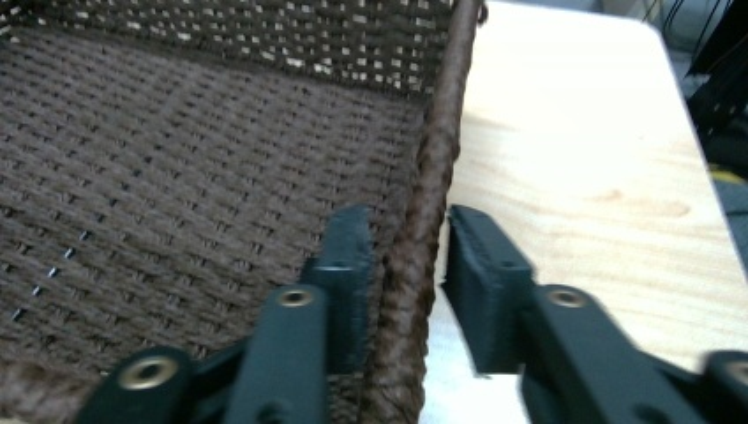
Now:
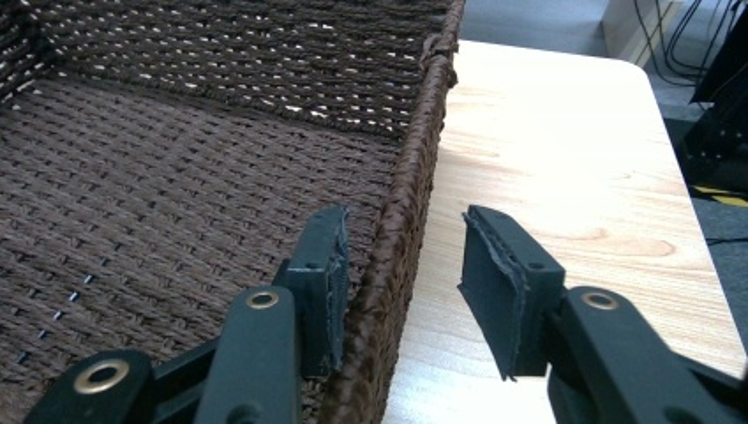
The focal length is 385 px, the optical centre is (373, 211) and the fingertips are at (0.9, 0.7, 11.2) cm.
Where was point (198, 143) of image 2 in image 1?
[195, 98]
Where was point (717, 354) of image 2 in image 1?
[730, 311]
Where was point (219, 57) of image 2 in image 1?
[215, 3]
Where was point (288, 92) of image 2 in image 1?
[290, 45]
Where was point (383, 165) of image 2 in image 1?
[392, 122]
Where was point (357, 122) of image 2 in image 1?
[363, 78]
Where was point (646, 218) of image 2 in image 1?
[661, 180]
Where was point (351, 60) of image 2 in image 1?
[361, 8]
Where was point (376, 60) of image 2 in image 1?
[387, 7]
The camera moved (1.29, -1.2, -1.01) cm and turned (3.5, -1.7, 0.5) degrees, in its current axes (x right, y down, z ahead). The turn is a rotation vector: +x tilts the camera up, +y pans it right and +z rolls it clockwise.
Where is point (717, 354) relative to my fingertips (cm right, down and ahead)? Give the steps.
Same point in image 1: (730, 311)
Lens distortion: small
With the camera's turn undone = (730, 311) rotated by (-3.5, 1.7, -0.5) degrees = (760, 337)
Shift in x = 760 − 717 = 43 px
Pixels from centre = 760 − 373 = 387 px
Depth = (focal length × move right − pixels from centre × move ahead) ÷ shift = (385 × 1.29 − 387 × (-1.01)) ÷ 43 = (496.65 − (-390.87)) ÷ 43 = 887.52 ÷ 43 = 20.6 cm
Right of the camera ≈ 18.6 cm
Down from the camera ≈ 7.7 cm
Offset = (right, down, depth) − fingertips = (18.6, 7.7, 20.6) − (0.9, 0.7, 11.2) = (17.7, 7.0, 9.4) cm
Is that point where the fingertips would close? no
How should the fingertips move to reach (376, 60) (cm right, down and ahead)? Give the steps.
Same point in image 1: (387, 7)
Lens distortion: small
With the camera's turn undone = (387, 7) rotated by (-3.5, 1.7, -0.5) degrees = (396, 36)
Shift in y = 36 − 60 = -24 px
Pixels from centre = 36 − 211 = -175 px
Depth = (focal length × move down − pixels from centre × move ahead) ÷ shift = (385 × (-1.2) − (-175) × (-1.01)) ÷ (-24) = (-462 − 176.75) ÷ (-24) = -638.75 ÷ (-24) = 26.6 cm
Right of the camera = (x − centre x) × depth ÷ focal length = (376 − 373) × 26.6 ÷ 385 = 0.2 cm
Down from the camera = (y − centre y) × depth ÷ focal length = (60 − 211) × 26.6 ÷ 385 = -10.4 cm
Offset = (right, down, depth) − fingertips = (0.2, -10.4, 26.6) − (0.9, 0.7, 11.2) = (-0.7, -11.1, 15.4) cm
Is that point where the fingertips would close? no
